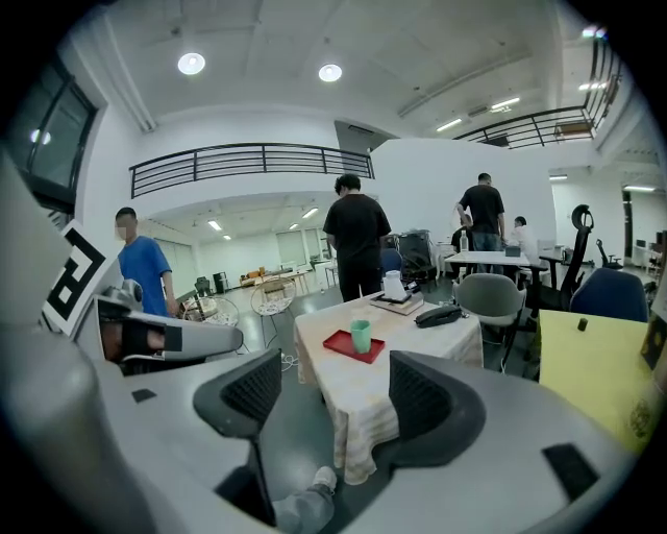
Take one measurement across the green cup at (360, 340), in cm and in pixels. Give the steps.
Real size ≈ 10.0 cm
Opposite edges: (360, 320), (360, 353)
Size in the image = 353 − 320 = 33 px
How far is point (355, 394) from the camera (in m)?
0.307
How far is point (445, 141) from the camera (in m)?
2.225
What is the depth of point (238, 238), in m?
4.904
